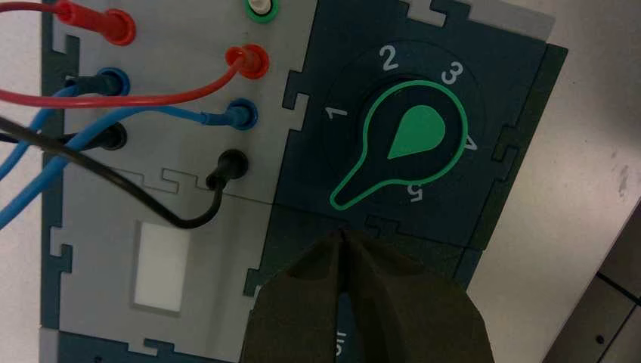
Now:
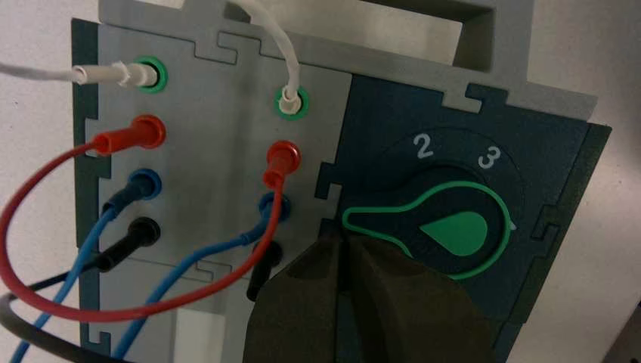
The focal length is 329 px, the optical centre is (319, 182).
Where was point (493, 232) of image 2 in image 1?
[452, 135]
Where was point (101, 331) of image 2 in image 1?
[63, 243]
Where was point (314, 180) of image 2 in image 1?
[282, 88]
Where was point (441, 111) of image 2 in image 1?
[406, 23]
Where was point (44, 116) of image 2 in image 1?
[17, 43]
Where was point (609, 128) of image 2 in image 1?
[566, 50]
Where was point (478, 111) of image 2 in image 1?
[441, 25]
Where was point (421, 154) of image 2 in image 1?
[386, 66]
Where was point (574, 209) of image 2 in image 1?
[532, 131]
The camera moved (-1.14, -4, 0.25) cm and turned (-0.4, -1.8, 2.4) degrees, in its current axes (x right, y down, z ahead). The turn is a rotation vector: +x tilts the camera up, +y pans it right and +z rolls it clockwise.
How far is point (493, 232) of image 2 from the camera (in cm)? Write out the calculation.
In image 1: (452, 135)
Lens distortion: small
Corrected for the turn = (452, 135) rotated by (0.4, 1.8, -2.4) degrees = (462, 126)
Shift in y = 126 - 232 = -106 px
Pixels from centre = 126 - 182 = -56 px
Depth = (focal length * move down - pixels from centre * move ahead) / shift = (329 * (-4) - (-56) * 0.25) / (-106) = (-1316 - (-14)) / (-106) = -1302 / (-106) = 12.3 cm
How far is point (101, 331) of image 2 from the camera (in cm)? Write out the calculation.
In image 1: (63, 243)
Lens distortion: small
Corrected for the turn = (63, 243) rotated by (0.4, 1.8, -2.4) degrees = (82, 249)
Shift in y = 249 - 331 = -82 px
Pixels from centre = 249 - 182 = 67 px
Depth = (focal length * move down - pixels from centre * move ahead) / shift = (329 * (-4) - 67 * 0.25) / (-82) = (-1316 - 16.75) / (-82) = -1332.75 / (-82) = 16.3 cm
